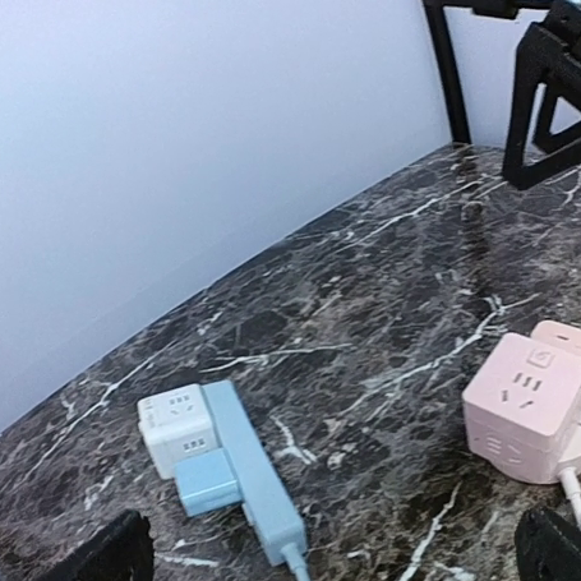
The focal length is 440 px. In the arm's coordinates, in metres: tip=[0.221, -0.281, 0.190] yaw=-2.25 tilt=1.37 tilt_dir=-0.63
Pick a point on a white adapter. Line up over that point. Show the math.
White adapter: at (178, 428)
Where the gripper would land: below the image
Error right in the image ≈ -0.161 m
Error up in the image ≈ 0.163 m
Image right, in the arm's axes = (cos(yaw), sin(yaw)) = (cos(-2.25), sin(-2.25)) = (-0.628, -0.778)
Image up, in the arm's axes = (-sin(yaw), cos(yaw)) = (0.778, -0.628)
Move = error right × image right + error up × image up = -0.161 × (-0.628, -0.778) + 0.163 × (0.778, -0.628) = (0.228, 0.023) m
New position = tip + move = (0.221, -0.281) + (0.228, 0.023) = (0.449, -0.258) m
Length of the move = √(0.228² + 0.023²) = 0.229 m
Lined up before the move (within 0.02 m)? 0.229 ≥ 0.02, so no
